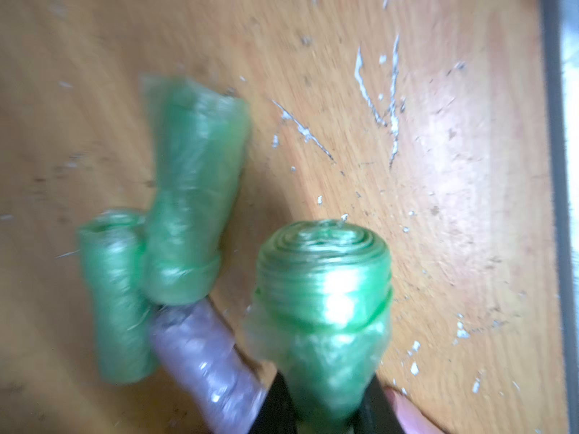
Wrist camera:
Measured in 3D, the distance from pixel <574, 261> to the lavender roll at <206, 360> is 224 mm.
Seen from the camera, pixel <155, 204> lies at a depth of 130 mm.
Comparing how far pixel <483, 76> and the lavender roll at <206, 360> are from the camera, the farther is the lavender roll at <206, 360>.
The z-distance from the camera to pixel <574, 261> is 123 mm.
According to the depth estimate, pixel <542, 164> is 115 mm from the camera.
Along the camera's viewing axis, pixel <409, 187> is 132 mm out.
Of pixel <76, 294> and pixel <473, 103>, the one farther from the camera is pixel <76, 294>.
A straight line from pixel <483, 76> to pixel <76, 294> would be 292 mm long.
